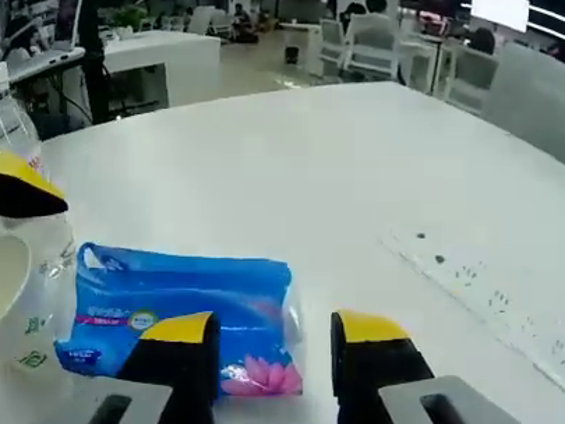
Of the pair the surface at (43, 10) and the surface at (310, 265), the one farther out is the surface at (43, 10).
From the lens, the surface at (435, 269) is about 9.4 inches away.
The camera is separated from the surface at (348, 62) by 95.4 inches.
